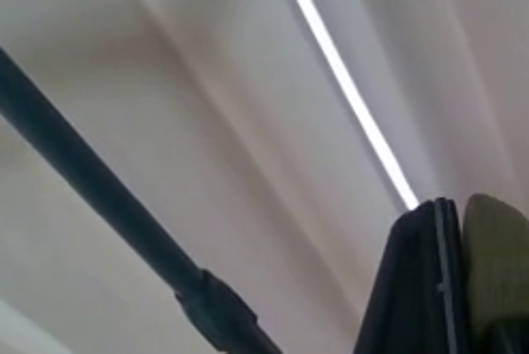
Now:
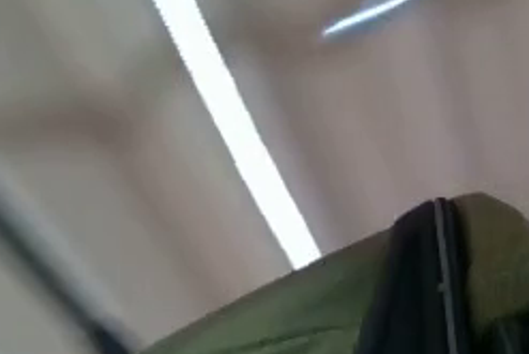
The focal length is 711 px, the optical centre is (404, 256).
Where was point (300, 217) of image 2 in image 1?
[400, 145]
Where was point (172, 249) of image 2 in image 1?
[253, 199]
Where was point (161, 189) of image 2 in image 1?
[237, 125]
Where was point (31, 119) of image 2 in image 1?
[79, 48]
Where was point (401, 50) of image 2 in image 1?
out of view
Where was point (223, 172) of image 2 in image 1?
[310, 95]
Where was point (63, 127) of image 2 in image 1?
[117, 57]
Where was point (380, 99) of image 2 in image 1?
out of view
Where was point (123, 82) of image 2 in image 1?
out of view
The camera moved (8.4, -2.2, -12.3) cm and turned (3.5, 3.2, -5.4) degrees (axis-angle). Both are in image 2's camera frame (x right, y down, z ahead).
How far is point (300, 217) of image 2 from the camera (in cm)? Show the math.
In image 1: (400, 145)
Lens distortion: small
With the camera's turn undone = (400, 145) rotated by (-3.5, -3.2, 5.4) degrees = (369, 187)
Disparity in x = 369 - 300 = 69 px
Pixels from centre = 369 - 404 = -35 px
Depth = (focal length * move right - pixels from centre * move ahead) / disparity = (711 * 8.4 - (-35) * (-12.3)) / 69 = (5972.4 - 430.5) / 69 = 5541.9 / 69 = 80.3 cm
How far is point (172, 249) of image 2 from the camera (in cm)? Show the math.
In image 1: (253, 199)
Lens distortion: small
With the camera's turn undone = (253, 199) rotated by (-3.5, -3.2, 5.4) degrees = (216, 226)
Disparity in x = 216 - 172 = 44 px
Pixels from centre = 216 - 404 = -188 px
Depth = (focal length * move right - pixels from centre * move ahead) / disparity = (711 * 8.4 - (-188) * (-12.3)) / 44 = (5972.4 - 2312.4) / 44 = 3660 / 44 = 83.2 cm
